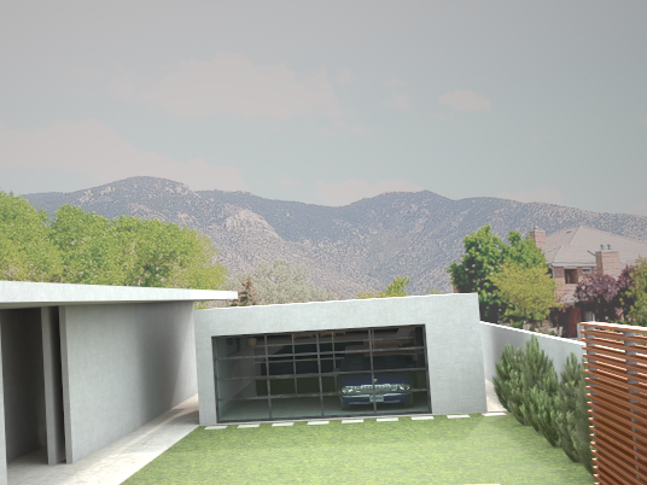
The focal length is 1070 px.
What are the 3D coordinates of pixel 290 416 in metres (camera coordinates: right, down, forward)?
(-0.82, 4.20, 25.80)

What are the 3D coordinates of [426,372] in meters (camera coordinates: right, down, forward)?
(2.41, 3.07, 25.72)

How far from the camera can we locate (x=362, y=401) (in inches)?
1015

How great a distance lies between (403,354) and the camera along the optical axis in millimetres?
25795

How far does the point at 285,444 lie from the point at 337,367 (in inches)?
187

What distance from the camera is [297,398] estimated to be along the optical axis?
25.8 metres

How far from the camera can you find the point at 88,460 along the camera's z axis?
20196 millimetres

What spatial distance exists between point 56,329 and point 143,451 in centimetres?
301

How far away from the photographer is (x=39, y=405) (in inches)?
893

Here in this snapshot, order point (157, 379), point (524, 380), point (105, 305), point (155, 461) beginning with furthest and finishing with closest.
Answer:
point (157, 379)
point (105, 305)
point (524, 380)
point (155, 461)

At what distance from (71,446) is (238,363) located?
6724mm

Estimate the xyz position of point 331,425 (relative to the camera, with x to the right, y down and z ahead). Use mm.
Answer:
(154, 4145, 24416)

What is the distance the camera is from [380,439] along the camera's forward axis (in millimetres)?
21370

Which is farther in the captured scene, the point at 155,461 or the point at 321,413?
the point at 321,413

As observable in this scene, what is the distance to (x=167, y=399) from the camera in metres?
29.7

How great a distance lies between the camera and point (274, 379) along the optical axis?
25.9m

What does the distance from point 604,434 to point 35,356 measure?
47.9 ft

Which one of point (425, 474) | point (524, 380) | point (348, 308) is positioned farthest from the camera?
point (348, 308)

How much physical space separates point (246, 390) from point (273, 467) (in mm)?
7660

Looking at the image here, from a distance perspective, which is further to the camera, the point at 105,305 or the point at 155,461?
the point at 105,305

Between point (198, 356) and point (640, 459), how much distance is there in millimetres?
16867

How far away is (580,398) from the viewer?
15.6 m

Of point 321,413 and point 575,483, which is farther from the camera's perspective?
point 321,413
